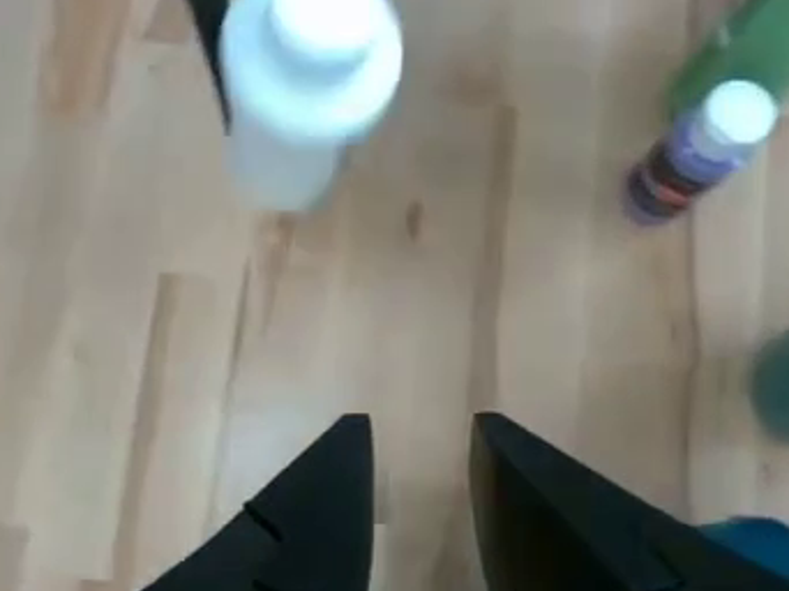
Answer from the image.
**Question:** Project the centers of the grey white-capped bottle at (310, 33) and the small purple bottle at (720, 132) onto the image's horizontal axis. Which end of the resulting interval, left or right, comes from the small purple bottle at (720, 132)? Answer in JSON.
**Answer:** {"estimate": "right"}

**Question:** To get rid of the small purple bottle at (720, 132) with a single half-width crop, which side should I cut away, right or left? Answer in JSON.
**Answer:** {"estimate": "right"}

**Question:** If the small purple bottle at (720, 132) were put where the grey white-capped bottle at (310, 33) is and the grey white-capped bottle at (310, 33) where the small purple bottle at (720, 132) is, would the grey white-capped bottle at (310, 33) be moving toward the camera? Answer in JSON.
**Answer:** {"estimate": "no"}

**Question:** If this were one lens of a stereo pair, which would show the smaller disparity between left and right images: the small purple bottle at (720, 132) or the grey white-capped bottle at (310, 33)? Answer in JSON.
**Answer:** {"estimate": "the small purple bottle"}

